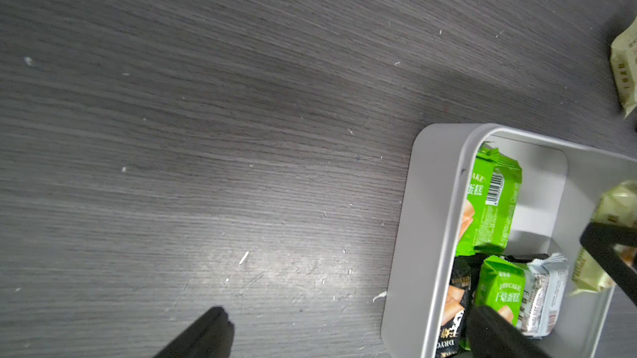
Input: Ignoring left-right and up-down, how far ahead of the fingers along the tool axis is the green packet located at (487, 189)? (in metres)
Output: 0.099
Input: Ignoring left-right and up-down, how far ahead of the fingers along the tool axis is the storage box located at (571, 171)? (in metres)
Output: 0.166
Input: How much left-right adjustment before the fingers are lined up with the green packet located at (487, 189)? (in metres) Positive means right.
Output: +0.105
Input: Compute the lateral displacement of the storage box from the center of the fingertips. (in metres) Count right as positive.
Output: +0.227
